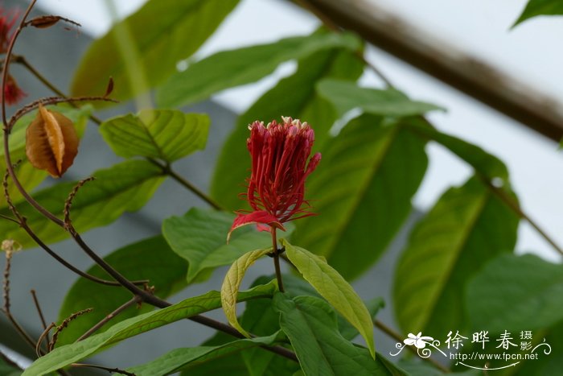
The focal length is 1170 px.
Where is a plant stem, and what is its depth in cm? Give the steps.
Position in the image: (186, 183)
Edge pixels: (147, 158), (221, 208)
Size in the image = √((221 − 147)² + (208 − 158)²) = 89 px
Physical size ≈ 4.5 cm
Distance = focal length × physical size ÷ size in the image = 1170 × 4.5 ÷ 89 = 59.2 cm
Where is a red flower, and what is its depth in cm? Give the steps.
Position in the image: (278, 173)
Edge pixels: (265, 229), (290, 117)
Size in the image = √((290 − 265)² + (229 − 117)²) = 115 px
Physical size ≈ 4.1 cm
Distance = focal length × physical size ÷ size in the image = 1170 × 4.1 ÷ 115 = 41.7 cm
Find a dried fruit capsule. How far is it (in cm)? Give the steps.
Position in the image: (51, 142)
Edge pixels: (41, 105), (56, 176)
Size in the image = √((56 − 41)² + (176 − 105)²) = 73 px
Physical size ≈ 2.7 cm
Distance = focal length × physical size ÷ size in the image = 1170 × 2.7 ÷ 73 = 43.3 cm
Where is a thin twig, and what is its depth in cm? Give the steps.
Position in the image: (110, 317)
Edge pixels: (76, 341), (139, 296)
Size in the image = √((139 − 76)² + (341 − 296)²) = 77 px
Physical size ≈ 2.8 cm
Distance = focal length × physical size ÷ size in the image = 1170 × 2.8 ÷ 77 = 42.5 cm
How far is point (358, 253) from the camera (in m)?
0.74
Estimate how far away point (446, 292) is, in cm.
76.0
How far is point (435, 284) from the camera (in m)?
0.76
